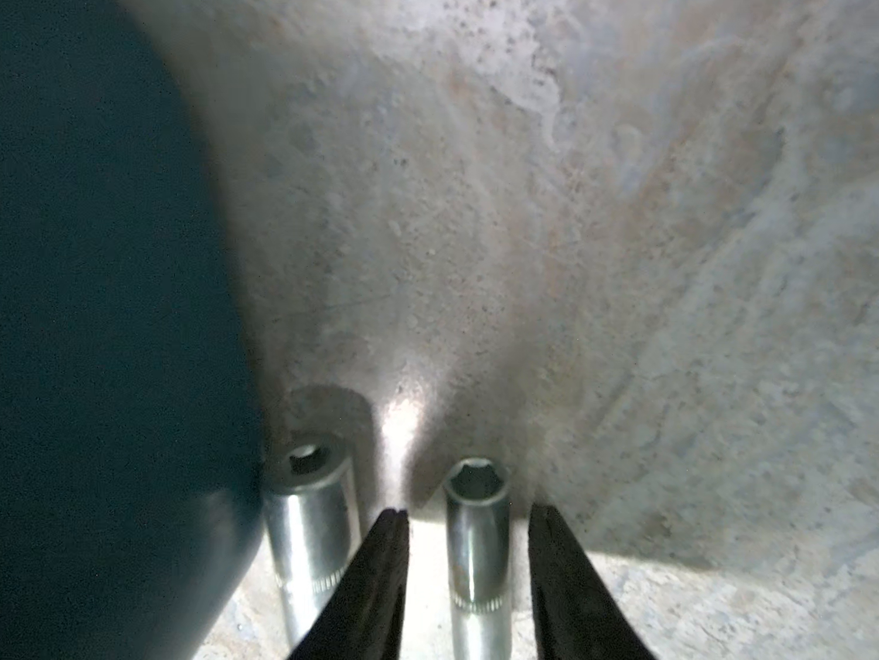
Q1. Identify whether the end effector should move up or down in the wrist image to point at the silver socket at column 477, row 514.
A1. Up.

